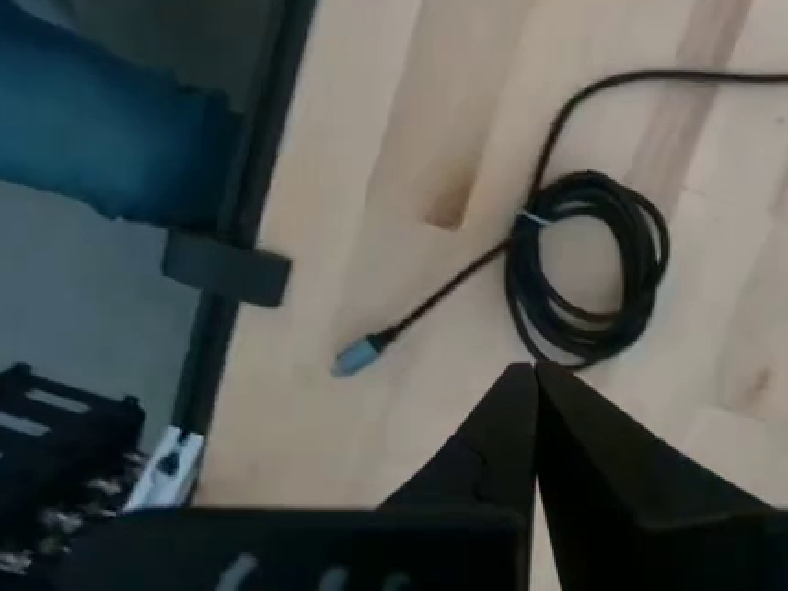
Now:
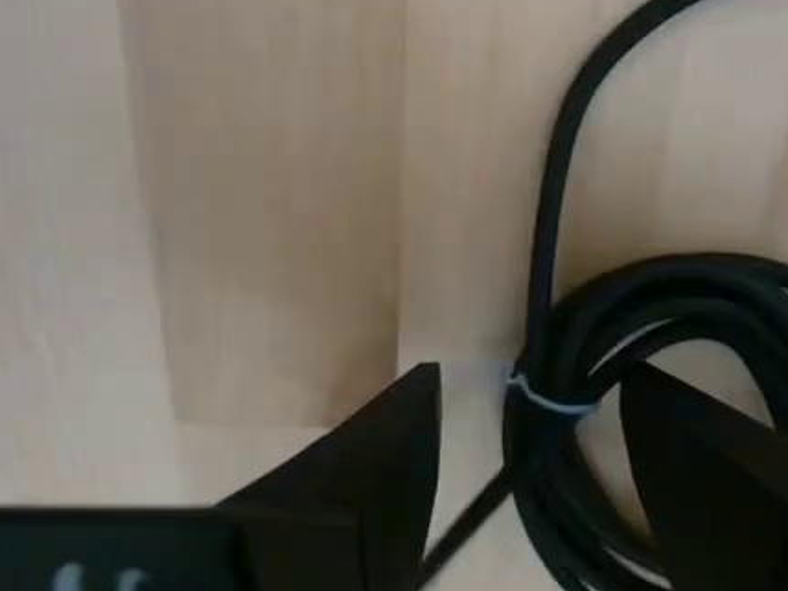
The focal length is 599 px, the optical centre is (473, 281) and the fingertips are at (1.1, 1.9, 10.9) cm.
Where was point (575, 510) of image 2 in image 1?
[532, 272]
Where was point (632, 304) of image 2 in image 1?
[571, 188]
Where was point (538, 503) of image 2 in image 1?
[516, 259]
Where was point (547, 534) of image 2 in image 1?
[514, 278]
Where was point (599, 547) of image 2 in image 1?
[538, 290]
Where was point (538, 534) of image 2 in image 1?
[510, 276]
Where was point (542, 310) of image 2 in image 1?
[536, 185]
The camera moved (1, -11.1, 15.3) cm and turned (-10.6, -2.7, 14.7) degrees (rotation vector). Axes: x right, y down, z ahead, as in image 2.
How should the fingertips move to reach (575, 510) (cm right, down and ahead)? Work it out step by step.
Same point in image 1: (532, 272)
Lens distortion: small
Without the rotation = (532, 272) rotated by (10.6, 2.7, -14.7) degrees = (543, 141)
Shift in y = 141 - 510 = -369 px
Pixels from centre = 141 - 281 = -140 px
Depth = (focal length · move down - pixels from centre · move ahead) / shift = (599 · (-11.1) - (-140) · 15.3) / (-369) = (-6648.9 - (-2142)) / (-369) = -4506.9 / (-369) = 12.2 cm
Right of the camera = (x - centre x) · depth / focal length = (575 - 473) · 12.2 / 599 = 2.1 cm
Down from the camera = (y - centre y) · depth / focal length = (510 - 281) · 12.2 / 599 = 4.7 cm
From the fingertips = (right, down, depth) - fingertips = (2.1, 4.7, 12.2) - (1.1, 1.9, 10.9) = (1.0, 2.8, 1.3) cm
If I closed now, would that point be between the fingertips? no
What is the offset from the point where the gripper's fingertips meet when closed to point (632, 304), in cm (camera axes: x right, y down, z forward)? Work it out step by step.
Same point in image 1: (571, 188)
Lens distortion: small
Without the rotation = (571, 188) rotated by (10.6, 2.7, -14.7) degrees = (563, 42)
Shift in y = 42 - 304 = -262 px
Pixels from centre = 42 - 281 = -239 px
Depth = (focal length · move down - pixels from centre · move ahead) / shift = (599 · (-11.1) - (-239) · 15.3) / (-262) = (-6648.9 - (-3656.7)) / (-262) = -2992.2 / (-262) = 11.4 cm
Right of the camera = (x - centre x) · depth / focal length = (632 - 473) · 11.4 / 599 = 3.0 cm
Down from the camera = (y - centre y) · depth / focal length = (304 - 281) · 11.4 / 599 = 0.4 cm
From the fingertips = (right, down, depth) - fingertips = (3.0, 0.4, 11.4) - (1.1, 1.9, 10.9) = (1.9, -1.5, 0.5) cm
If I closed now, would that point be between the fingertips? maybe
